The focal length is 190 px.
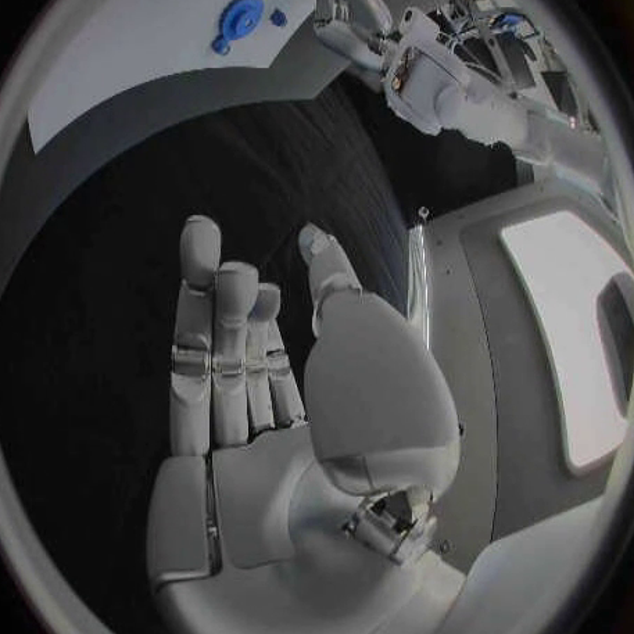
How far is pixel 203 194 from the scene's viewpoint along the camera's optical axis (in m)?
0.47

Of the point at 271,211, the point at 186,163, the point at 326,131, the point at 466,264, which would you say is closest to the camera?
the point at 186,163

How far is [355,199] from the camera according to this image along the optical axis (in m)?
1.28

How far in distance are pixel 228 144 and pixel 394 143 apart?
239.2cm

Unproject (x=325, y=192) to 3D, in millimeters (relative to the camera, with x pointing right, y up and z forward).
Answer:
(52, 572, 987)

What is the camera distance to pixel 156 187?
355 millimetres

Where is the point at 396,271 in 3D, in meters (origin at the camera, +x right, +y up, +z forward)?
(0.753, 0.347, 1.685)

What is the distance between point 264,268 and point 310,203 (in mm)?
431

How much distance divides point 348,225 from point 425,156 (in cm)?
189.3

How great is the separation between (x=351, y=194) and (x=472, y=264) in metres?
1.44

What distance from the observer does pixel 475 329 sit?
50.67 inches

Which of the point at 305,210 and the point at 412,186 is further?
the point at 412,186

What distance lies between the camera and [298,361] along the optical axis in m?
0.65

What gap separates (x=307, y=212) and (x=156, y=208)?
632 mm

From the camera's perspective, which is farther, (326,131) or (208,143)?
(326,131)

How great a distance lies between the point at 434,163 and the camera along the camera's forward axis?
1874mm

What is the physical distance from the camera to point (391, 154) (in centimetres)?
208.2

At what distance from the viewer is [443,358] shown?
1403 mm

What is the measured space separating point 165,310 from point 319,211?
79.1 cm

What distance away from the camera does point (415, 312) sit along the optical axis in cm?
175.6

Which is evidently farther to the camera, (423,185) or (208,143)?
(423,185)

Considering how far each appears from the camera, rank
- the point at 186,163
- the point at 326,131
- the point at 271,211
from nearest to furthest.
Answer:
the point at 186,163 → the point at 271,211 → the point at 326,131

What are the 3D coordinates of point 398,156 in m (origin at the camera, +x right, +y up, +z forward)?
(1.131, 1.742, 2.072)
